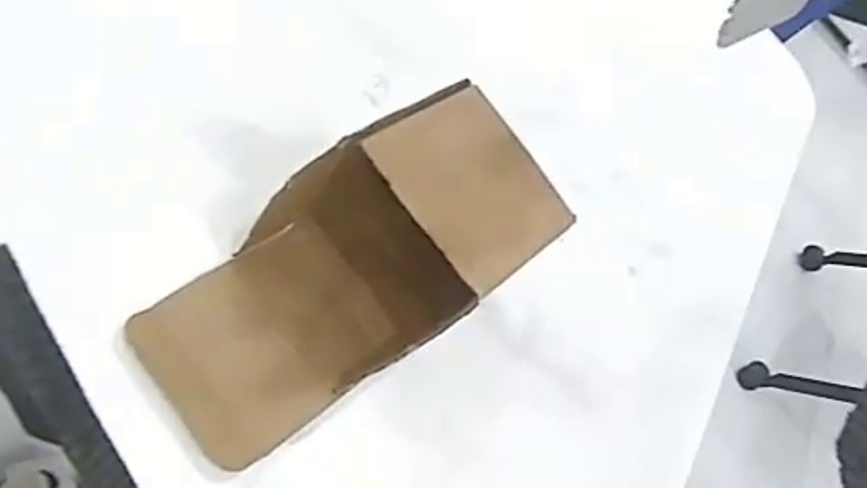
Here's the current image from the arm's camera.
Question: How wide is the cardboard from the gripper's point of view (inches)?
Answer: 3.7 inches

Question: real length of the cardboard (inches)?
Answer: 7.3 inches

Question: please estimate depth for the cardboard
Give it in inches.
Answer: 13.6 inches

